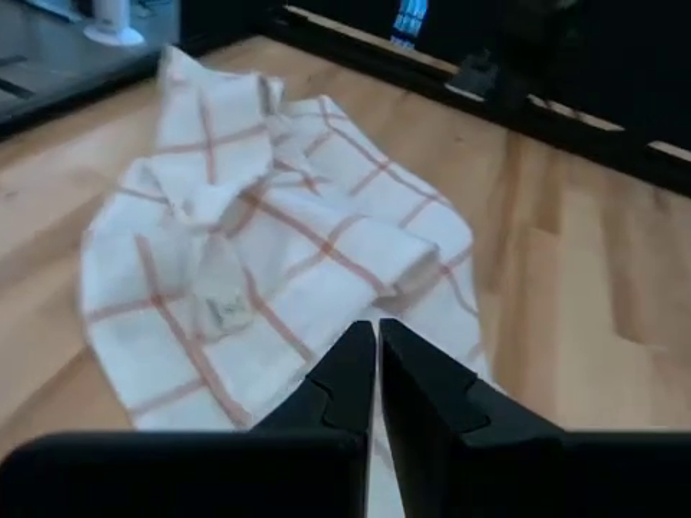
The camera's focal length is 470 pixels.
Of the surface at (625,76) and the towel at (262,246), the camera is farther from the surface at (625,76).
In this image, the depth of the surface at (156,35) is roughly 339.1 centimeters.
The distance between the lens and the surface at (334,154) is 44.1 centimeters.
